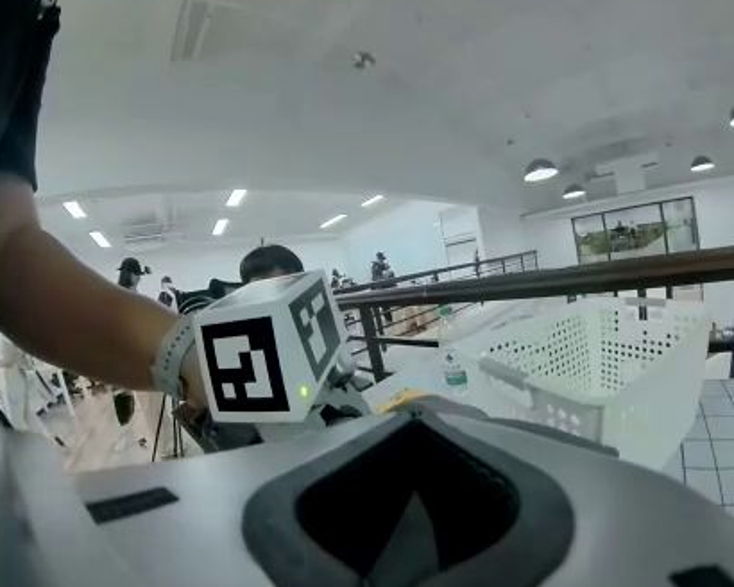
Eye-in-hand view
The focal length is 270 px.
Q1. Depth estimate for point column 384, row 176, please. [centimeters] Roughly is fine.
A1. Point column 384, row 176 is at a depth of 354 centimeters.

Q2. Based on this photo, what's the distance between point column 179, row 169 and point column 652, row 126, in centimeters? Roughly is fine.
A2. Taking depth into account, point column 179, row 169 and point column 652, row 126 are 756 centimeters apart.

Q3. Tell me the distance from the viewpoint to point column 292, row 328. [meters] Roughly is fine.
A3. Seen from the camera, point column 292, row 328 lies at a depth of 0.14 meters.

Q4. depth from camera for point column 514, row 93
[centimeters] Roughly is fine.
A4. The camera is separated from point column 514, row 93 by 301 centimeters.

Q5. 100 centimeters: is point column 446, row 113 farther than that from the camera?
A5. yep

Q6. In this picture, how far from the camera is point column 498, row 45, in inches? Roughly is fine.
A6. Measured from the camera, point column 498, row 45 is 87 inches away.

